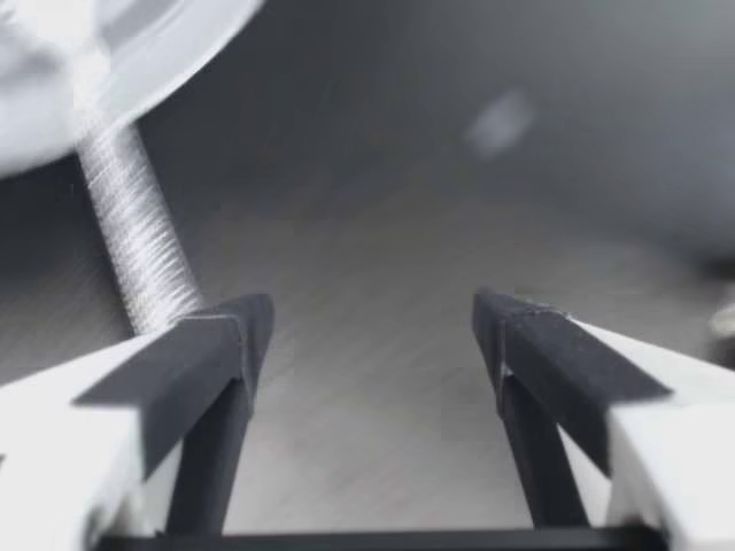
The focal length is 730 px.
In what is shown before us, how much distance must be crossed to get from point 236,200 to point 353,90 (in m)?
0.059

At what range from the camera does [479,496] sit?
0.317 metres

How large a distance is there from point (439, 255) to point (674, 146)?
0.484 ft

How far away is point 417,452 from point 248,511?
72 millimetres

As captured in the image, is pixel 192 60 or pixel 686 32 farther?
pixel 686 32

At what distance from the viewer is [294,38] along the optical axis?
0.252m

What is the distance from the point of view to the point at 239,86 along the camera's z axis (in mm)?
245

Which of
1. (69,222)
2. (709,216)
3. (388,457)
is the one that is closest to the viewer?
(69,222)

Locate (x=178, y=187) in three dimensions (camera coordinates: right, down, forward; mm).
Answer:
(-69, -27, 240)

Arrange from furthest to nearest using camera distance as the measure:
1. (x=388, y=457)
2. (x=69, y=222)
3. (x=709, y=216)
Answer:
(x=709, y=216) → (x=388, y=457) → (x=69, y=222)

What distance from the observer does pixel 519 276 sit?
0.321 meters

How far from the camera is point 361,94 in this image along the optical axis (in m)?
0.268

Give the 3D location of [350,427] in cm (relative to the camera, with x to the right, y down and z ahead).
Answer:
(-1.5, 6.0, 28.1)

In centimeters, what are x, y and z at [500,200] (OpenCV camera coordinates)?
(4.6, -3.0, 30.9)

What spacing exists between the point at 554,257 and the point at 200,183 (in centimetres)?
16.3

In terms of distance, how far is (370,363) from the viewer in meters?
0.284

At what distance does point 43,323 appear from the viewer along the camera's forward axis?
0.222 m

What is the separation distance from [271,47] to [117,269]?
9.0 centimetres

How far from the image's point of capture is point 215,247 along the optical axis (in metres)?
0.248

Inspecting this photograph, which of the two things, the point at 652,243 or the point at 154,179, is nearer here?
the point at 154,179

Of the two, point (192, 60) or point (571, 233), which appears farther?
point (571, 233)

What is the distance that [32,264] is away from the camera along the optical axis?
220mm

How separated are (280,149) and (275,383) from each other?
8.3 centimetres
